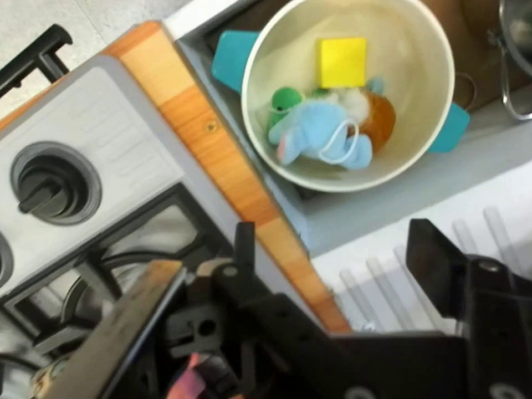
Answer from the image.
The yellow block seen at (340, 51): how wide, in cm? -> 3.0 cm
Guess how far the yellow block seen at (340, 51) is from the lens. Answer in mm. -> 255 mm
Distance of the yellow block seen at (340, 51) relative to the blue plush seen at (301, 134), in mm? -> 66 mm
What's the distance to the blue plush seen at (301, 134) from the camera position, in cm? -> 23.3 cm
